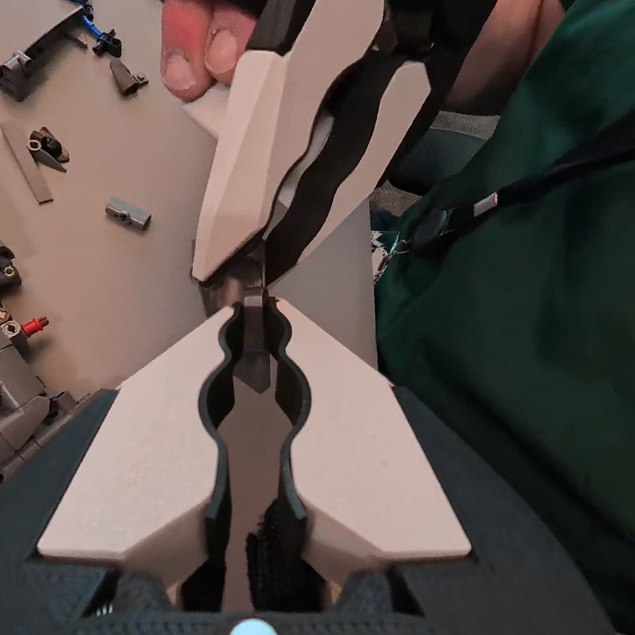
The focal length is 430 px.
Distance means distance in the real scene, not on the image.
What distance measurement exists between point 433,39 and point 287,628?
0.18 meters

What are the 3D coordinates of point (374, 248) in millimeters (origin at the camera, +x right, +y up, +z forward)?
(41, 53, 358)

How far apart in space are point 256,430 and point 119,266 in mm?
127

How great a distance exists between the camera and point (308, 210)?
155 mm

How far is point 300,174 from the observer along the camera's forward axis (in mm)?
162

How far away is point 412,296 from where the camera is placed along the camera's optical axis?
1.025 ft

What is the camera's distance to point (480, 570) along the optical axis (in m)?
0.06

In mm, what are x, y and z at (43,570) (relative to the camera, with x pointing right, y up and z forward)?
(-39, -36, 53)

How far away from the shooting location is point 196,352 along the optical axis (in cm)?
10.3

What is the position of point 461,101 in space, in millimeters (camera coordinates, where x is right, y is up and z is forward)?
(107, 167, 371)

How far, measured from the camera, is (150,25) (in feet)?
1.03

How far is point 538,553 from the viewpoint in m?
0.07

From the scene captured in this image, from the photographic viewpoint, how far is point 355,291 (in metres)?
0.32

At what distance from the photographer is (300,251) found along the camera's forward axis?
0.492ft

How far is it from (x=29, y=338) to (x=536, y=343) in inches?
10.41
